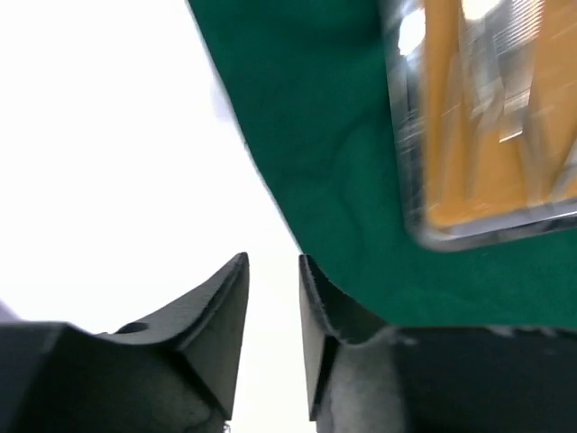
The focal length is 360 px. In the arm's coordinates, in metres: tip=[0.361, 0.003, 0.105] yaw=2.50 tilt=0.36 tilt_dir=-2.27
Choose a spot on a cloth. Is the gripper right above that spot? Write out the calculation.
Cloth: at (299, 63)
Going straight down, the gripper lands at: (277, 177)
Offset right in the image ≈ 0.013 m
Offset up in the image ≈ 0.067 m
Image right, in the arm's axes = (cos(yaw), sin(yaw)) = (cos(2.50), sin(2.50)) = (-0.801, 0.598)
Image up, in the arm's axes = (-sin(yaw), cos(yaw)) = (-0.598, -0.801)
Move = offset right × image right + offset up × image up = 0.013 × (-0.801, 0.598) + 0.067 × (-0.598, -0.801) = (-0.050, -0.046) m
New position = tip + move = (0.361, 0.003) + (-0.050, -0.046) = (0.311, -0.043) m
Length of the move = √((-0.050)² + (-0.046)²) = 0.068 m
Lined up (within 0.02 m)? 0.068 ≥ 0.02, so no
